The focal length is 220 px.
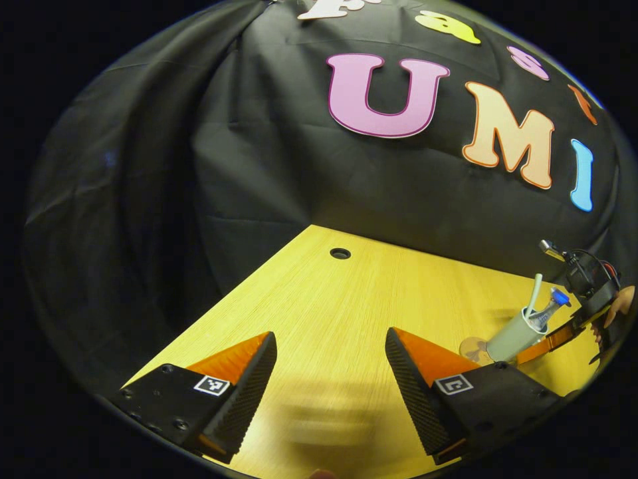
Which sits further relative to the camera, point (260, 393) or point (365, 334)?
point (365, 334)

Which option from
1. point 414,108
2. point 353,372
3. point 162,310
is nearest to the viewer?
point 353,372

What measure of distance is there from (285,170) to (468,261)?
2.238ft

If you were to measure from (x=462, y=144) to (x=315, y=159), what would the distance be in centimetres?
42.4

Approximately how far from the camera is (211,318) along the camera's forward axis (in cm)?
29.4

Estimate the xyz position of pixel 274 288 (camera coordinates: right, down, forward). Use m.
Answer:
(-0.087, 0.108, 0.400)

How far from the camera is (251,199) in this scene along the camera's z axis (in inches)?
25.74

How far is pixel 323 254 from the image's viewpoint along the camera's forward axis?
550mm

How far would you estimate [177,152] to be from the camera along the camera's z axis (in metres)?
0.524

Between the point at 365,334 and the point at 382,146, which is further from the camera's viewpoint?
the point at 382,146

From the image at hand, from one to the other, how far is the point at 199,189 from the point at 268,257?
1.234ft

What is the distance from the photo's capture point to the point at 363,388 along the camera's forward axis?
0.219m

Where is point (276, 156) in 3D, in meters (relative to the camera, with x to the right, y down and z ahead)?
(-0.131, -0.287, 0.594)

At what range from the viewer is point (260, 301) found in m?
0.359

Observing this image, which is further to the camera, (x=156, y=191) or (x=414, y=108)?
(x=156, y=191)

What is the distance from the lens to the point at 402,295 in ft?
1.403

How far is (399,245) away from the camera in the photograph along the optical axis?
63.9cm

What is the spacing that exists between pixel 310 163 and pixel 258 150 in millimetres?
170

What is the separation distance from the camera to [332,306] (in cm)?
37.7

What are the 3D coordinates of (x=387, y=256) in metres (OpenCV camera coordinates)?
(0.195, 0.055, 0.579)

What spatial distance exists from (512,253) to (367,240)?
525mm

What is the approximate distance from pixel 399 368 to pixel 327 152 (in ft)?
1.928

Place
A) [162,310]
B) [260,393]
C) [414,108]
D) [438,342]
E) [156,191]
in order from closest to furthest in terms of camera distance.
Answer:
1. [260,393]
2. [438,342]
3. [414,108]
4. [156,191]
5. [162,310]
